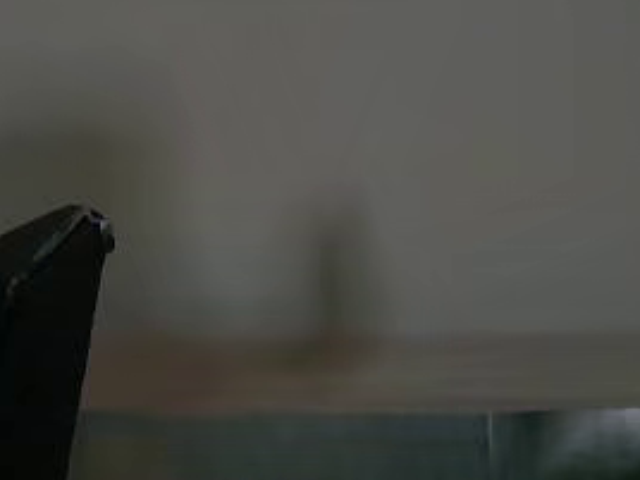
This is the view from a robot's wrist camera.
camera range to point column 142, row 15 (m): 0.284
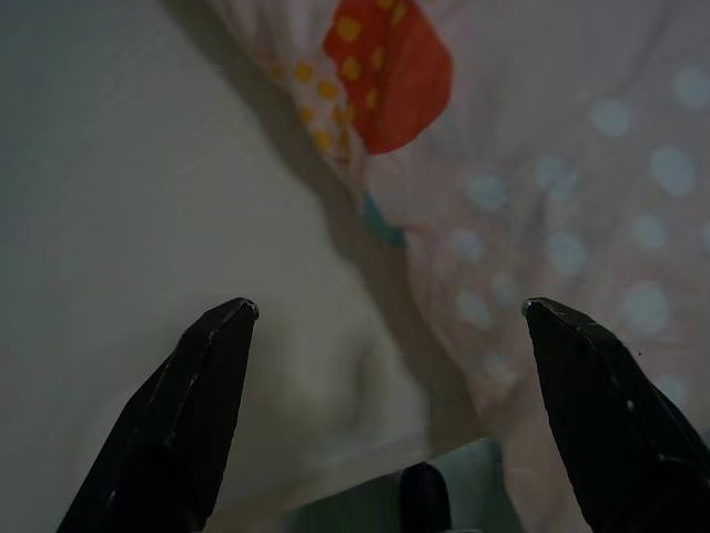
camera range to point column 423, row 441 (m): 0.264
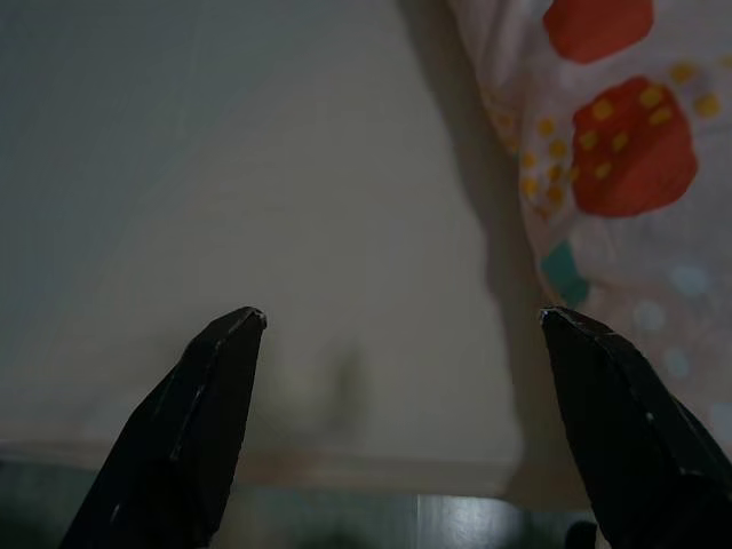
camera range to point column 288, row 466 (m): 0.292
